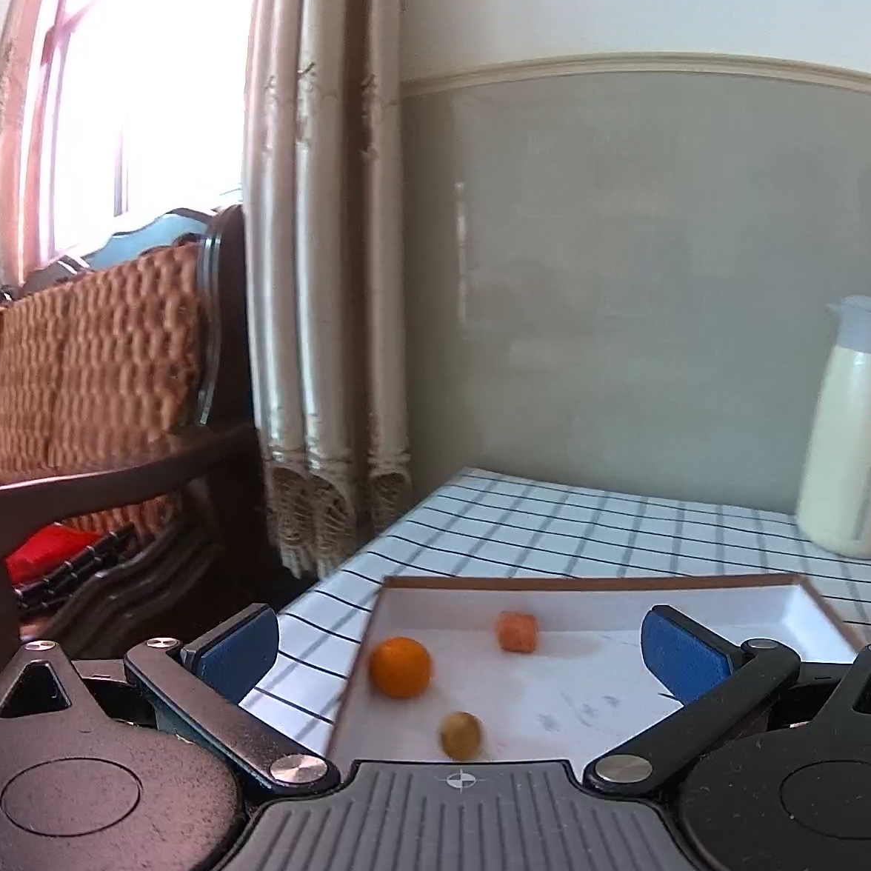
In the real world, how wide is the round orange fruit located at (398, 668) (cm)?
Roughly 3.9 centimeters
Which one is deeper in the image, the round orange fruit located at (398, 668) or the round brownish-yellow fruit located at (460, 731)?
The round orange fruit
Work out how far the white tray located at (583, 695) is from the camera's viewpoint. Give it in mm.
Roughly 328 millimeters
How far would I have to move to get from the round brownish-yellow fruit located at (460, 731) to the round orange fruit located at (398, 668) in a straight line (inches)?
Roughly 2.4 inches
